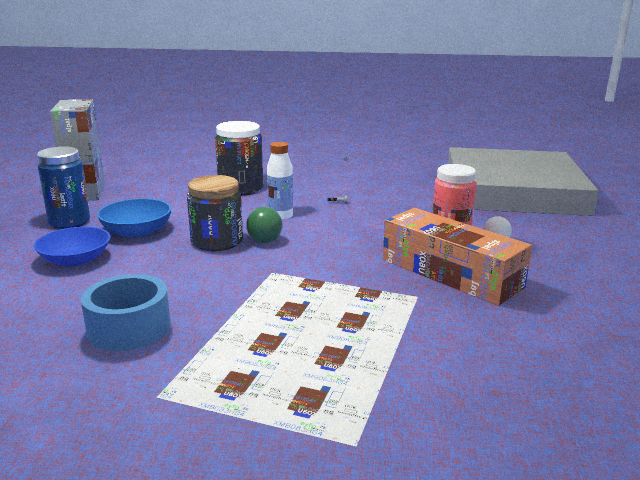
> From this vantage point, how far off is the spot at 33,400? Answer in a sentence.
Seen from the camera, the spot at 33,400 lies at a depth of 619 mm.
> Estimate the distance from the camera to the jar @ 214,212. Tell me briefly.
Measured from the camera, the jar @ 214,212 is 916 mm away.
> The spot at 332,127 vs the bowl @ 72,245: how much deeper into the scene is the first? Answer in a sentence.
Behind the bowl @ 72,245, at a greater camera distance, sits the spot at 332,127, by 746 mm.
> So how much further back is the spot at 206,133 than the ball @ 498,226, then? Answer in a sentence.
From the camera, the spot at 206,133 is more distant than the ball @ 498,226 by 661 mm.
